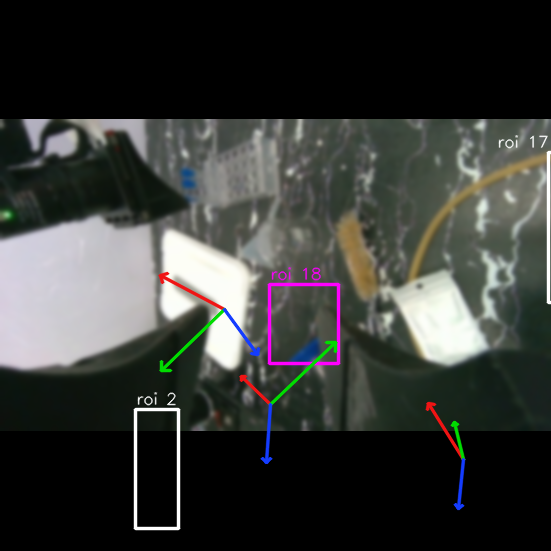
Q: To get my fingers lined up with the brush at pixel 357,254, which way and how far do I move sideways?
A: 9.7 centimetres right.
